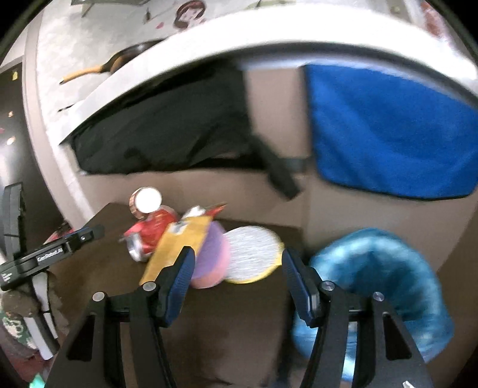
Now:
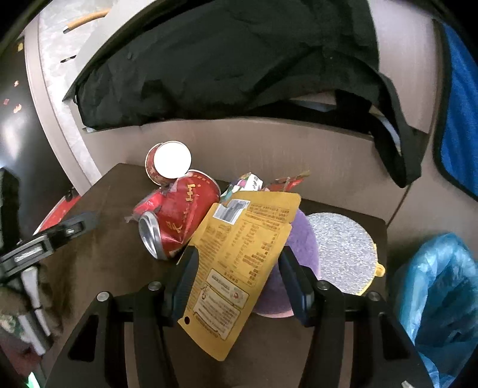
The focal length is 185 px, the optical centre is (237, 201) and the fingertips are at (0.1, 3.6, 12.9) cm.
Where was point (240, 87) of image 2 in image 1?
[183, 153]
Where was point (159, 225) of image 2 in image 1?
[139, 239]
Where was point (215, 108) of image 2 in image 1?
[171, 166]
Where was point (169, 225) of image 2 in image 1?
[145, 239]
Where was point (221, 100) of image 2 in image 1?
[174, 161]
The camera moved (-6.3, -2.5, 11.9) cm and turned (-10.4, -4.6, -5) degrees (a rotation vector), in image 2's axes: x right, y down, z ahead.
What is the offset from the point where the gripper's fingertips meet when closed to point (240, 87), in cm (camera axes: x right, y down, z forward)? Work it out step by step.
In image 1: (183, 153)
Lens distortion: too large to triangulate
Depth by eye: about 16.3 cm
Right of the camera: about 0.3 cm
Down from the camera: about -11.8 cm
From the fingertips = (right, down, depth) - fingertips = (0.3, -11.8, 16.3) - (0.1, 3.6, 12.9) = (0.2, -15.4, 3.4) cm
Between the fingers? no
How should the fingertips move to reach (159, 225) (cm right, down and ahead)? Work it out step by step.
In image 1: (139, 239)
Lens distortion: too large to triangulate
Depth by eye: about 16.5 cm
Right of the camera: about -7.6 cm
Down from the camera: about 2.3 cm
From the fingertips = (right, down, depth) - fingertips = (-7.6, 2.3, 16.5) - (0.1, 3.6, 12.9) = (-7.7, -1.3, 3.6) cm
Between the fingers? no
